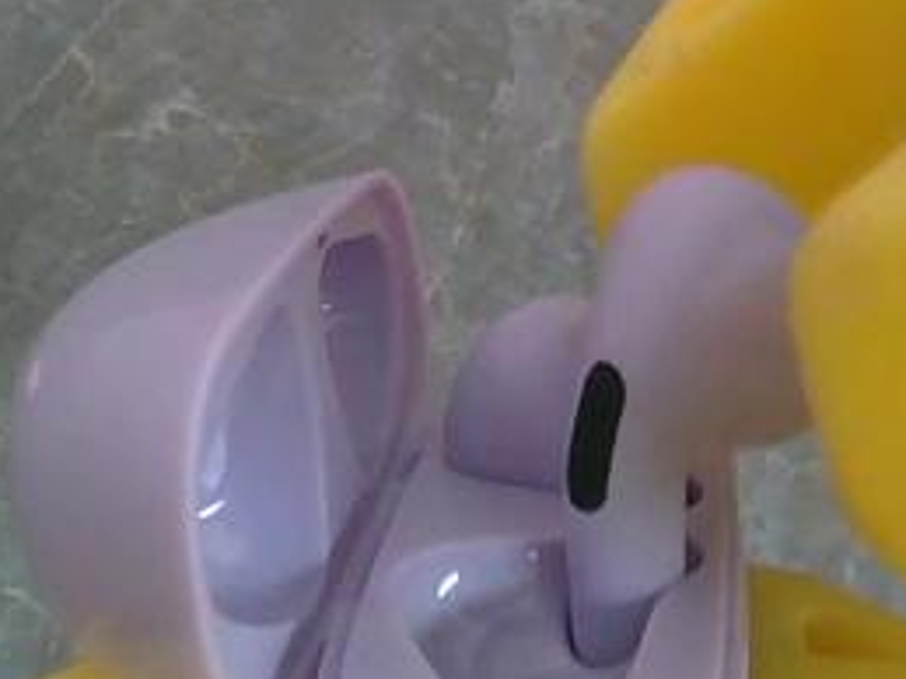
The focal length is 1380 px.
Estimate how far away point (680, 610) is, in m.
0.069
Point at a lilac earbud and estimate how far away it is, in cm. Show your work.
Position in the image: (673, 330)
Edge pixels: (685, 169), (685, 572)
Size in the image = 572 − 169 = 403 px
Actual size ≈ 2.2 cm
Distance from the camera = focal length × actual size ÷ size in the image = 1380 × 2.2 ÷ 403 = 7.5 cm
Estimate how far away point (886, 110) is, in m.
0.088
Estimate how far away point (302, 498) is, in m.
0.074
